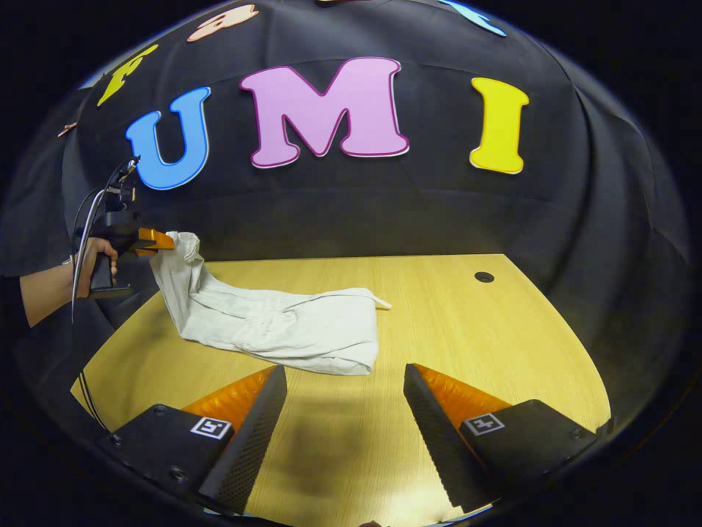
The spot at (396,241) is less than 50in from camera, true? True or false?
True.
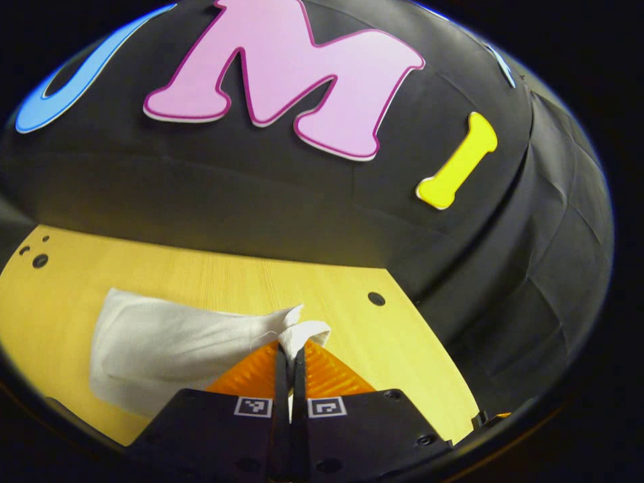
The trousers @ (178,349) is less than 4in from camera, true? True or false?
False.
